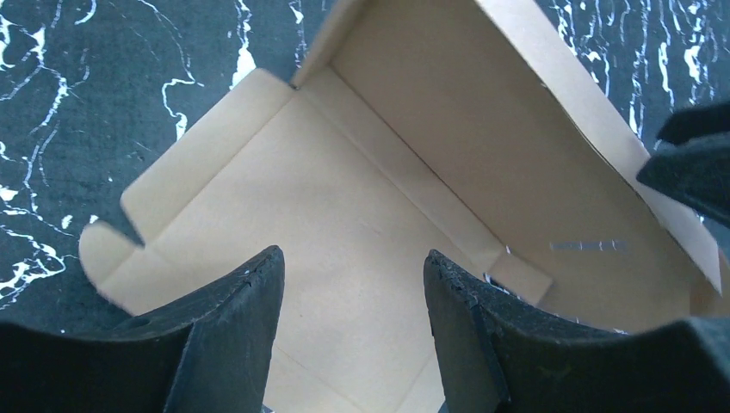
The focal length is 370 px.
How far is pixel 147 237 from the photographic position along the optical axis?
0.204 meters

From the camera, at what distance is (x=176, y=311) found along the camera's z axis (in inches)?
3.20

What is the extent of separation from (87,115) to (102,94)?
1.4cm

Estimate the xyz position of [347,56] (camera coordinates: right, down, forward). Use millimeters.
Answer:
(-7, -91, 221)

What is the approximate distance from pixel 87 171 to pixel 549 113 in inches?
8.86

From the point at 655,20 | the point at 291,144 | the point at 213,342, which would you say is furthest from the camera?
the point at 655,20

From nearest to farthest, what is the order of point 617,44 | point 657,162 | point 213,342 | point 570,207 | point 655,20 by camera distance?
point 213,342
point 657,162
point 570,207
point 617,44
point 655,20

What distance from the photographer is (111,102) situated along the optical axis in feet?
0.656

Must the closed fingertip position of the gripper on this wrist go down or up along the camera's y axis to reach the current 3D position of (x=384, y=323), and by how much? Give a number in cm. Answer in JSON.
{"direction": "down", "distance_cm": 5.9}

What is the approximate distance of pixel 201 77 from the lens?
0.218 metres

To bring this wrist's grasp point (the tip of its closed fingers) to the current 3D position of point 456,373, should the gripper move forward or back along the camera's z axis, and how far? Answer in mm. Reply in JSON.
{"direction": "back", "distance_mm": 50}

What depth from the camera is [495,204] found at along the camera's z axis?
0.753 feet

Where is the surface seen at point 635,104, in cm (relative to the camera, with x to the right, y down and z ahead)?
(27.8, -10.6, 36.8)

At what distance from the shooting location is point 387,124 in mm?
238

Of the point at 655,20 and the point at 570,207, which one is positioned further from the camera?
the point at 655,20

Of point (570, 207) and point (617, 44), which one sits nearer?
point (570, 207)

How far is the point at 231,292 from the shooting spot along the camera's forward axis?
3.72 inches

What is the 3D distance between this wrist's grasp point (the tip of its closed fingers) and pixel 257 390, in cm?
6.0

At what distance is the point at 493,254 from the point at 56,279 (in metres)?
0.260

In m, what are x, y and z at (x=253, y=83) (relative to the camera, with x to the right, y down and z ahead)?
(-0.065, -0.078, 0.229)

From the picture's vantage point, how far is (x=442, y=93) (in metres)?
0.187

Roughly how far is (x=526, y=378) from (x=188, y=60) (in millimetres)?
231

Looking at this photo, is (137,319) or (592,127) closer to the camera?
(137,319)

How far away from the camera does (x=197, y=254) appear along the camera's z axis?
0.213m

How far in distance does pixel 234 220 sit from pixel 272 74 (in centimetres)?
9.4

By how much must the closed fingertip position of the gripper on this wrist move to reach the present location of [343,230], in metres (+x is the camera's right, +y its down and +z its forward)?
(-0.007, -0.005, 0.088)

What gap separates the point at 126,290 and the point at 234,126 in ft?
0.358
